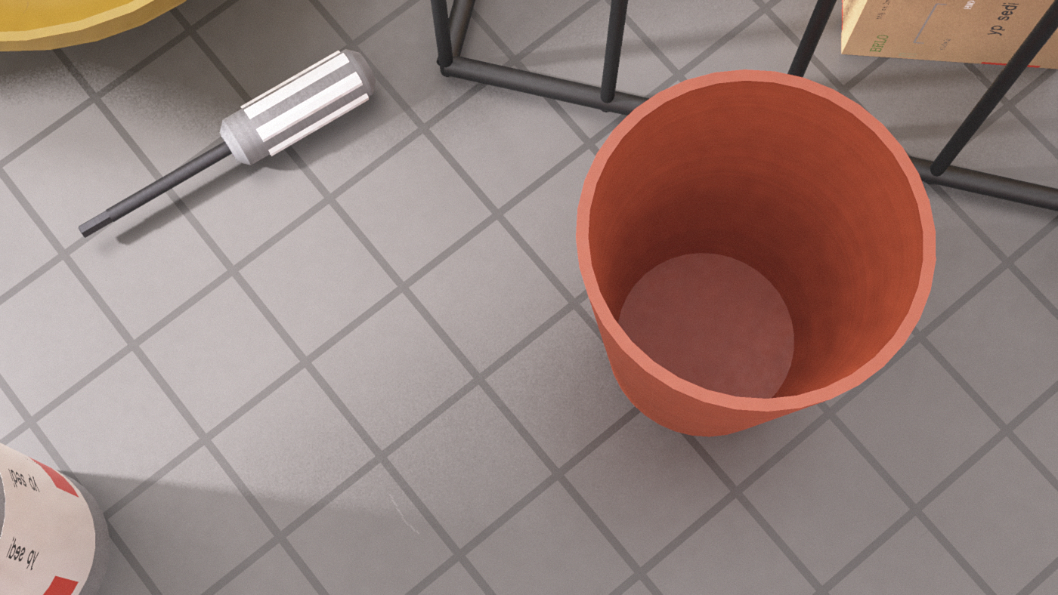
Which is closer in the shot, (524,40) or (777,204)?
(777,204)

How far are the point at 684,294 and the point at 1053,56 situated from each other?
14.3 centimetres

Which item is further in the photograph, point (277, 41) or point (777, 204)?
point (277, 41)

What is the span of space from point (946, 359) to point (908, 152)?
6.9 centimetres

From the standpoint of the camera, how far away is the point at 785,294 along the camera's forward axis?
1.428 feet

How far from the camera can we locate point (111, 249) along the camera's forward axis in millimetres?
447

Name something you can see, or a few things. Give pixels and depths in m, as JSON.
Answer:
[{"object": "cup", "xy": [751, 249], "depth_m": 0.433}]

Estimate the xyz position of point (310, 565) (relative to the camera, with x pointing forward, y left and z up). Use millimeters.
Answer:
(421, 65, -79)

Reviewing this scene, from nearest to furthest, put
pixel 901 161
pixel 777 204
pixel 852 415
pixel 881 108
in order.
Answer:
pixel 901 161 < pixel 777 204 < pixel 852 415 < pixel 881 108

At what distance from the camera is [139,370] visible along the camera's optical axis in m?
0.44

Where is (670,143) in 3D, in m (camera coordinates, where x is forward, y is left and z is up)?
(0.371, -0.037, 0.040)

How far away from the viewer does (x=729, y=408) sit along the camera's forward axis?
328mm

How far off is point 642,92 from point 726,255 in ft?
0.20

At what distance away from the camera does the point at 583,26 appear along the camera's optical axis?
0.47 m

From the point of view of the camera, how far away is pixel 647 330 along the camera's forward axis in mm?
436

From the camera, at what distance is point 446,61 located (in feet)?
1.49

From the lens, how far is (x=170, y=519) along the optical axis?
424 millimetres

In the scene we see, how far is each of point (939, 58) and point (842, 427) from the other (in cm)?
12.8
